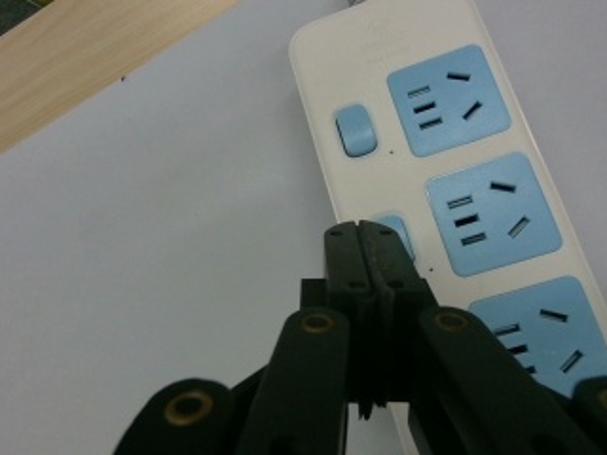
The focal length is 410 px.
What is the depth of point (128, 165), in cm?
19.7
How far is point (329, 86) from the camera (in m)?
0.151
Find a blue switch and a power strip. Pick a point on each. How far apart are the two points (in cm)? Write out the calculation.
Blue switch: pixel (353, 129), depth ≈ 14.5 cm
Power strip: pixel (492, 218), depth ≈ 13.1 cm
Difference in the image plane ≈ 5.4 cm
Depth difference = 14.5 − 13.1 = 1.4 cm
Distance = √(difference in the image plane² + depth difference²) = √(5.4² + 1.4²) = 5.6 cm
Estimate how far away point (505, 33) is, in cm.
17.4
